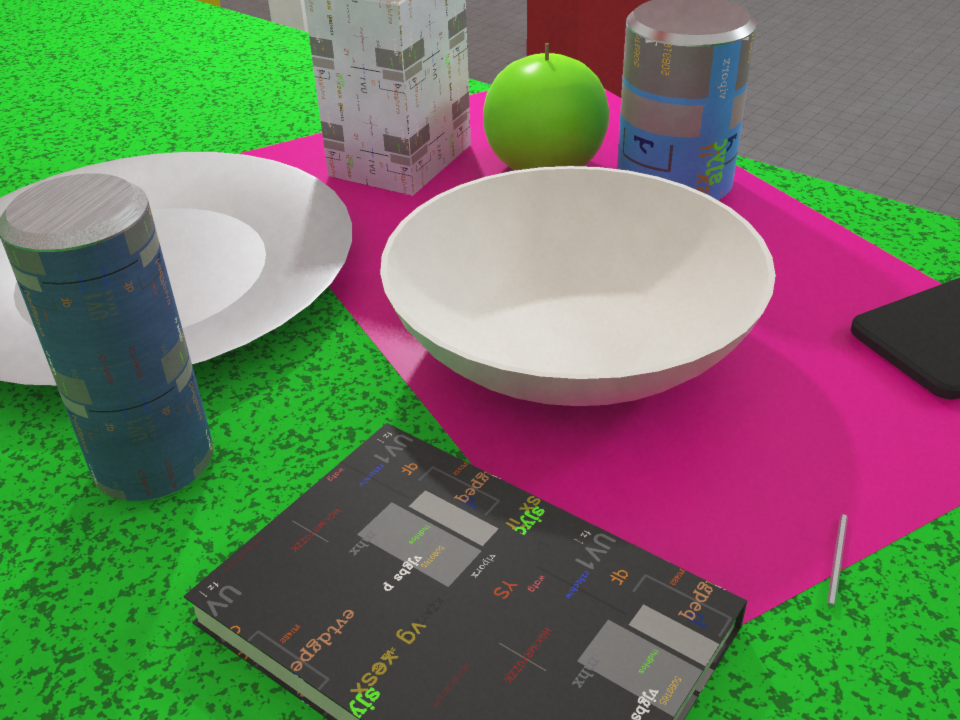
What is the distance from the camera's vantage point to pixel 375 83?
59.3 centimetres

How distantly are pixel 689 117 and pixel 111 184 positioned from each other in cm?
33.4

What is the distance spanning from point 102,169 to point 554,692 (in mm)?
474

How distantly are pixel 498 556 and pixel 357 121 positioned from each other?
0.342 meters

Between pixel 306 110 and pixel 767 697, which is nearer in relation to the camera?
pixel 767 697

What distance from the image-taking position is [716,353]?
0.416 metres

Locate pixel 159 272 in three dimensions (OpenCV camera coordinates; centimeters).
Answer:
(-12.3, -3.4, 37.5)

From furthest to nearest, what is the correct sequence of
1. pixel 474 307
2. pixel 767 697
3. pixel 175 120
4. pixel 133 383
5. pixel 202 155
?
pixel 175 120, pixel 202 155, pixel 474 307, pixel 133 383, pixel 767 697

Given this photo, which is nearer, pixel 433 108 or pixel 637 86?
pixel 637 86

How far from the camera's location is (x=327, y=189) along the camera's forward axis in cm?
60.5

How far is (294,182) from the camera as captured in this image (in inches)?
24.30

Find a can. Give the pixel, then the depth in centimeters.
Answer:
[685,91], 55.5 centimeters

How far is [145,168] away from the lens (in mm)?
640

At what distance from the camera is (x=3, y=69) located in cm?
82.5

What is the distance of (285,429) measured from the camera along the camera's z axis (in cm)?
45.8

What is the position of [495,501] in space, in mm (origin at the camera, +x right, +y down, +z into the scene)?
(6, 57, 396)

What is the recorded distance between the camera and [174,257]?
22.54 inches

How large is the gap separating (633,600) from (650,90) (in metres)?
0.323
